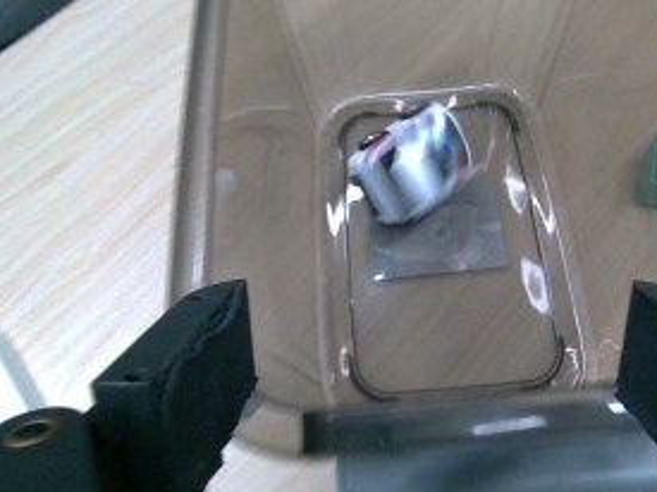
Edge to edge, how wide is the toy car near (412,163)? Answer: 56 mm
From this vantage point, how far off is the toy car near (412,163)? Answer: 256 mm
